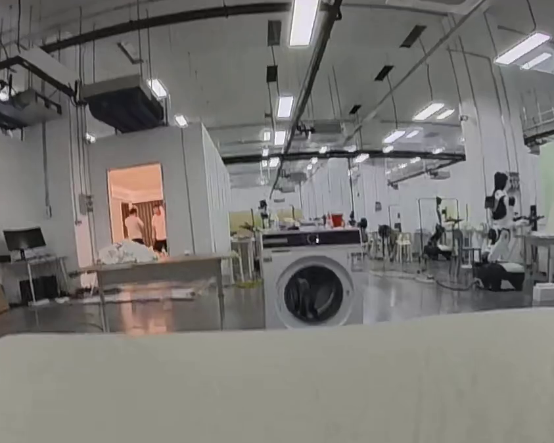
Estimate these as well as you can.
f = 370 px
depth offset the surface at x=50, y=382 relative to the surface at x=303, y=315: -5.1 feet
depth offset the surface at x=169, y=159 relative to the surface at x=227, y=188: -3.9 feet
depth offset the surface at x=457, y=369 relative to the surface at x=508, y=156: -19.0 feet
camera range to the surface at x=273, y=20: 23.0 feet
